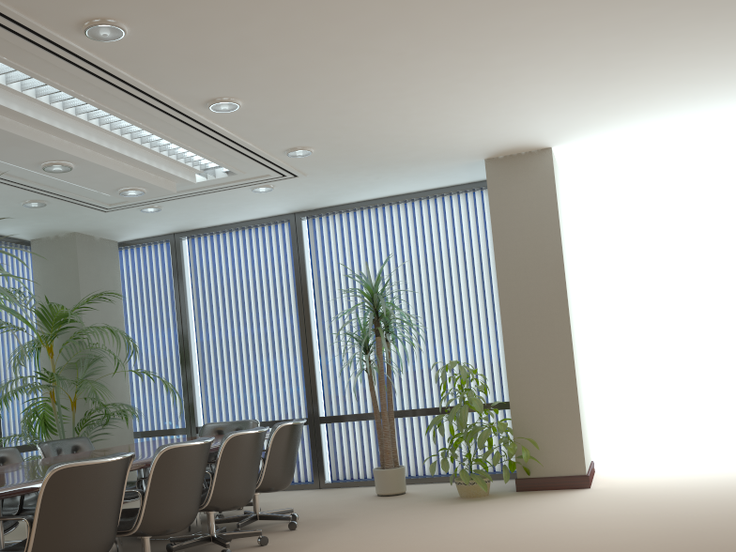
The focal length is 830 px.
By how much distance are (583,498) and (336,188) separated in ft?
12.2

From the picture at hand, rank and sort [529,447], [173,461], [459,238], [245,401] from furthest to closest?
1. [245,401]
2. [459,238]
3. [529,447]
4. [173,461]

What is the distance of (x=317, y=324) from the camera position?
9155 mm

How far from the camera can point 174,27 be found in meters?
4.42

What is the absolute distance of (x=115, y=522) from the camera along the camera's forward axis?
4250 millimetres

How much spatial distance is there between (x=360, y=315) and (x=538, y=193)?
243 centimetres

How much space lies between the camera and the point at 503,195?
767 centimetres

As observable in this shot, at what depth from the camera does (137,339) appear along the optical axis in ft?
32.0

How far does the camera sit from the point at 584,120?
22.5ft

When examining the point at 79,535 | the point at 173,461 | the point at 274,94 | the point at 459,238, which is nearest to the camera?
the point at 79,535

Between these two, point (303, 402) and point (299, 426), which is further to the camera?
point (303, 402)

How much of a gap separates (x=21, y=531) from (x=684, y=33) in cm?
691

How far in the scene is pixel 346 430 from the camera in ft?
29.3

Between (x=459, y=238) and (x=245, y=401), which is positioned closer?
(x=459, y=238)

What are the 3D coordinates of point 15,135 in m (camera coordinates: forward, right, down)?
(5.23, -2.22, -0.88)

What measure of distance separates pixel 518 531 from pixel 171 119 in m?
3.68

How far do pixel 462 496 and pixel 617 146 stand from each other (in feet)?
11.4

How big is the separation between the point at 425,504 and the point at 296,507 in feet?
4.26

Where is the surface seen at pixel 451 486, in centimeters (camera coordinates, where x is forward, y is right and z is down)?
(809, 82, 209)

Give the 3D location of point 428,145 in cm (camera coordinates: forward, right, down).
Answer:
(713, 51, -109)

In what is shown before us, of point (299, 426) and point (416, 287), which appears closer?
point (299, 426)

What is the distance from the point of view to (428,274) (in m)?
8.84

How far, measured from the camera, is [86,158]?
589 cm
